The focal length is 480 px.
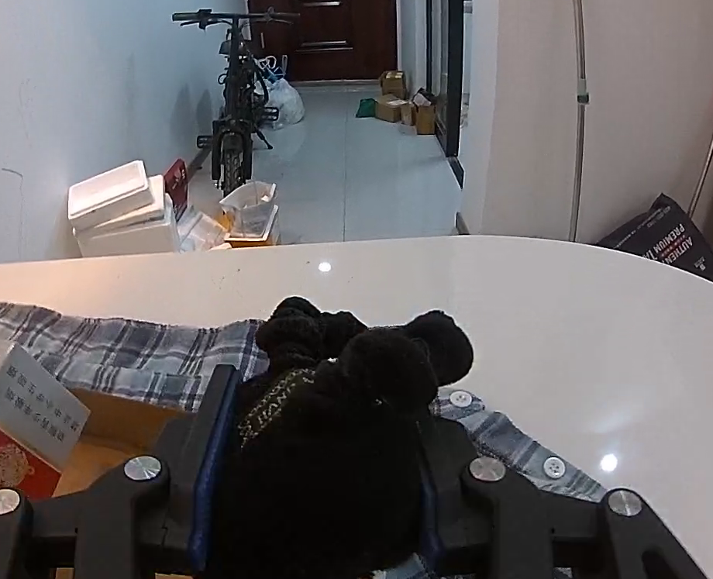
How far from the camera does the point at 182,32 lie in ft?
6.532

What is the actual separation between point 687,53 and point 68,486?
1.696 meters

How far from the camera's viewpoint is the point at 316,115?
3.020 m

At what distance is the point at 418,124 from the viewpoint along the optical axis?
2.681m

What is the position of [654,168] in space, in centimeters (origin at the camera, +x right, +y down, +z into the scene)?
(99.2, -37.2, 131.0)

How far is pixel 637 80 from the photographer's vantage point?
1.146m

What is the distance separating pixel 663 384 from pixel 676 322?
73mm

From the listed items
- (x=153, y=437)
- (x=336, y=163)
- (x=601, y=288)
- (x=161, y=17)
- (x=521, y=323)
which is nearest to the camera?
(x=153, y=437)

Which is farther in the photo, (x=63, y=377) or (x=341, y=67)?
(x=341, y=67)

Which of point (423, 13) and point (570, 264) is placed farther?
point (423, 13)

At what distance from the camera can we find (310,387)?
93 millimetres

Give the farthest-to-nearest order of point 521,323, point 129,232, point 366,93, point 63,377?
point 366,93 → point 129,232 → point 521,323 → point 63,377

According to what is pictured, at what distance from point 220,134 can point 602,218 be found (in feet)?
4.580

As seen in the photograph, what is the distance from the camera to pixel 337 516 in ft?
0.261

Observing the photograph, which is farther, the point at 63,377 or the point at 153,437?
the point at 63,377

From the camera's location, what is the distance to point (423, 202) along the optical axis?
203.4 centimetres

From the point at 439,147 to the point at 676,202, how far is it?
1420mm

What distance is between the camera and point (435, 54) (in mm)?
2376

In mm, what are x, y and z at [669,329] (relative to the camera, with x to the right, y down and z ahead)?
(239, 34, 305)

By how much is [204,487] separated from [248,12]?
3967mm

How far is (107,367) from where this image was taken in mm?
273

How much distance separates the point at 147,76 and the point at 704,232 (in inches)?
88.74

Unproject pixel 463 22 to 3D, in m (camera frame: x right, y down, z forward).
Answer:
(0.545, -1.260, 1.985)
